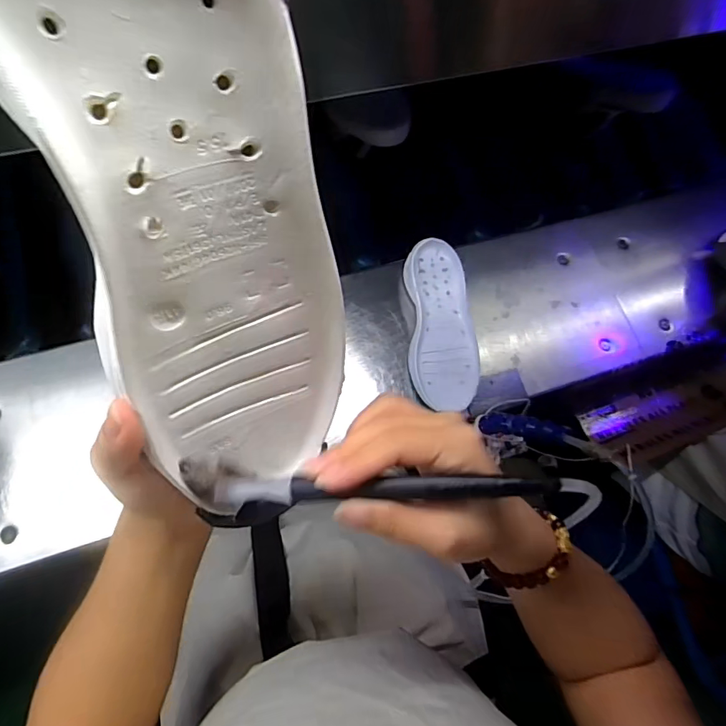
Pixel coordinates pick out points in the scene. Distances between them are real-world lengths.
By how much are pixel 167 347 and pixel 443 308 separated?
45.5cm

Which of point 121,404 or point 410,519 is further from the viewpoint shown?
point 410,519

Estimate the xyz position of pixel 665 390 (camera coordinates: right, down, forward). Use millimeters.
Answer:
(497, 45, 793)

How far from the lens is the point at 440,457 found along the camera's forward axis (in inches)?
8.67

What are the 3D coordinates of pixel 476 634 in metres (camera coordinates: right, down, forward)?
(0.109, 0.261, 0.464)

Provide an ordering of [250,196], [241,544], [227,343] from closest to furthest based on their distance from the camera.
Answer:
[250,196]
[227,343]
[241,544]

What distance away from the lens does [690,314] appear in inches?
27.55

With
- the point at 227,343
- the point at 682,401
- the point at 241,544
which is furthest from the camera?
the point at 682,401

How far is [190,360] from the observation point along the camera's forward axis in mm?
211

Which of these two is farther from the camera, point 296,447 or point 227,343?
point 296,447

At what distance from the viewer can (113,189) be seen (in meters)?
0.16

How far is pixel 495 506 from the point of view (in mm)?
235

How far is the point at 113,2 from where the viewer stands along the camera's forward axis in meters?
0.14

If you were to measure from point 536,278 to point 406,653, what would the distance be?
510 mm

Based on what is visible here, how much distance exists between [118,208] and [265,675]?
0.963 feet

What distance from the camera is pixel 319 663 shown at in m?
0.30

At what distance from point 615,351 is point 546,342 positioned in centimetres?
9.8

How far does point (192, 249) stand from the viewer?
187mm

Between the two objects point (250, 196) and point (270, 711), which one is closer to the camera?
point (250, 196)

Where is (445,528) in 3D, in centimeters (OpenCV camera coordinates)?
(3.8, 7.6, 22.2)

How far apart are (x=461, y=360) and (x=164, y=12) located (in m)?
0.50

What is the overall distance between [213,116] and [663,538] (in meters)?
0.90

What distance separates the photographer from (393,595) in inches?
16.60
